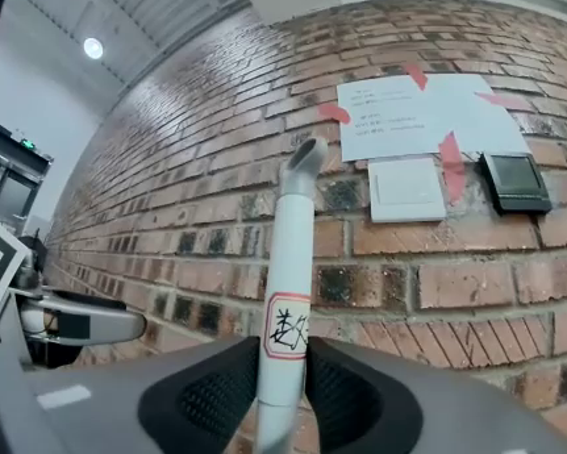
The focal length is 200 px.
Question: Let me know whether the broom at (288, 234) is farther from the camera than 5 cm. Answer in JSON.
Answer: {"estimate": true}

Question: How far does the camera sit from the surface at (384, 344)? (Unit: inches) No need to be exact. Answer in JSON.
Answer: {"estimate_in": 7}

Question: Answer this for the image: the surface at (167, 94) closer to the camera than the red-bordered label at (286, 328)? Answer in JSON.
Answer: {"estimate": false}

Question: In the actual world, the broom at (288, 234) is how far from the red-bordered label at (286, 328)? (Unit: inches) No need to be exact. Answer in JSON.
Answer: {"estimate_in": 2}

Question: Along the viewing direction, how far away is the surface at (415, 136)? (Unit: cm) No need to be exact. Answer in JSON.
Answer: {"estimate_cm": 25}

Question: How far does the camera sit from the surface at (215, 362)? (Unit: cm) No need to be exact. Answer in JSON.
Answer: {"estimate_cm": 7}

